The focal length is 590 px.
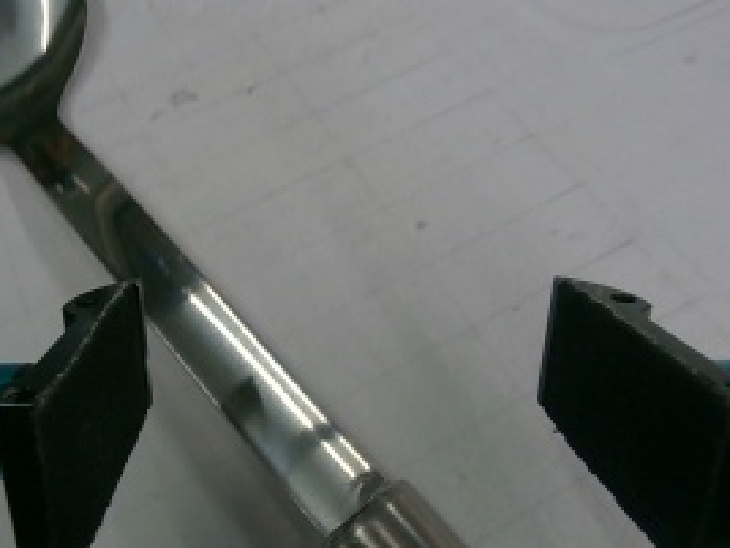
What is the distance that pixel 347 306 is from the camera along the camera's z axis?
14.5 cm

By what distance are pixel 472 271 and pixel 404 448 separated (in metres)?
0.047

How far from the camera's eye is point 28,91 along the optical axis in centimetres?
16.8

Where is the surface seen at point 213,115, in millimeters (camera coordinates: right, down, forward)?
(-45, -47, 174)

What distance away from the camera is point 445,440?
13.1cm

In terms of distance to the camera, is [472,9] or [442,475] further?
[472,9]

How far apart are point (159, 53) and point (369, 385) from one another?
128 millimetres

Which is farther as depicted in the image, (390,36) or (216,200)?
(390,36)

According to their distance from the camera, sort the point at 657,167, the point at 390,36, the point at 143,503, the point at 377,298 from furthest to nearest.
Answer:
the point at 390,36 → the point at 657,167 → the point at 377,298 → the point at 143,503

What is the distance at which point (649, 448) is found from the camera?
79mm

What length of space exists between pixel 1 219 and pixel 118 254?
0.134 ft

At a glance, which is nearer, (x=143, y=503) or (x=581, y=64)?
(x=143, y=503)

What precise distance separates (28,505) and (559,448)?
0.106 meters

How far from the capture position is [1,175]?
162 millimetres

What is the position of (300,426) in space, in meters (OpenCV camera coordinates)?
(-0.014, 0.033, 0.128)

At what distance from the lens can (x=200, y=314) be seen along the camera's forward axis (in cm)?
13.9

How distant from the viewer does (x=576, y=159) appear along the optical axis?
0.554ft

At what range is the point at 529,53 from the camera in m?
0.188

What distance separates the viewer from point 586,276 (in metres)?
0.151

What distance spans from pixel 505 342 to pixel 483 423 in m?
0.020

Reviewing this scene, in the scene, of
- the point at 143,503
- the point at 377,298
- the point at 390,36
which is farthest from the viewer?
the point at 390,36

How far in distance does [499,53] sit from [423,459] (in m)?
0.125

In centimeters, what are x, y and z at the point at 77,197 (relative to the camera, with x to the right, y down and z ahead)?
(-7.9, -2.1, 15.6)
